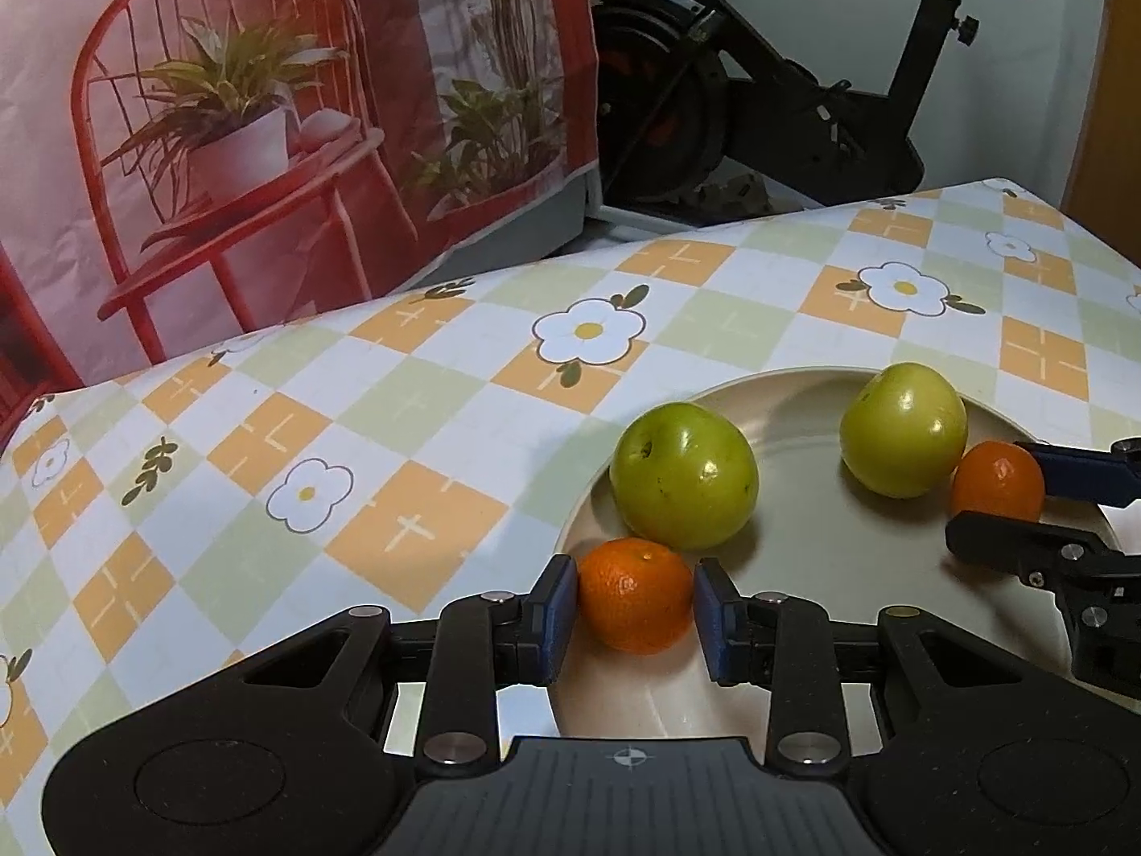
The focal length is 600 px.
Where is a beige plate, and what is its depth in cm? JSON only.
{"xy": [825, 540], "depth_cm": 20.1}
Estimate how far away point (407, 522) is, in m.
0.223
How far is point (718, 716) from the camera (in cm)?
16.2
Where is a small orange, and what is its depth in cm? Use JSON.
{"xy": [636, 587], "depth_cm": 15.0}
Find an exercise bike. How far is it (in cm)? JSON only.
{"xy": [673, 112], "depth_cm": 110.8}
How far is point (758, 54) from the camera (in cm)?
94.3
